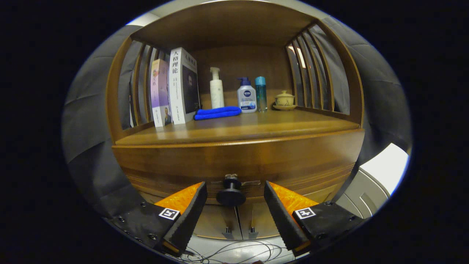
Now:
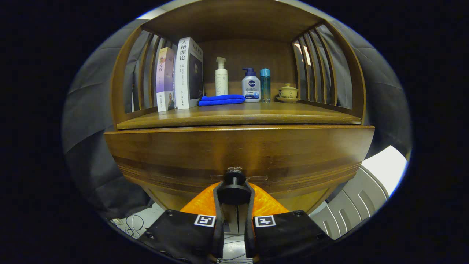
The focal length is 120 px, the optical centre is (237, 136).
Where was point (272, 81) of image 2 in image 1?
[268, 89]
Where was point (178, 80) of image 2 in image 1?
[172, 94]
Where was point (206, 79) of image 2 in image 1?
[202, 90]
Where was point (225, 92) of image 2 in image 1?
[221, 104]
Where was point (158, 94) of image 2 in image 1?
[154, 109]
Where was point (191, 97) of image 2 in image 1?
[187, 112]
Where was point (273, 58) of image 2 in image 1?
[267, 64]
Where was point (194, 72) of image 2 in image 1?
[188, 84]
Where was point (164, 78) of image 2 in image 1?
[159, 93]
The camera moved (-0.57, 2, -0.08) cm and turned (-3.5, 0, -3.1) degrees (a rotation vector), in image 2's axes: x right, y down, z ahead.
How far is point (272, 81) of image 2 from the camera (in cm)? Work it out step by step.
Same point in image 1: (268, 89)
Lens distortion: too large to triangulate
Estimated depth: about 45.4 cm
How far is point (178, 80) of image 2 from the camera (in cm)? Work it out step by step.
Same point in image 1: (172, 94)
Lens distortion: too large to triangulate
Estimated depth: about 26.1 cm
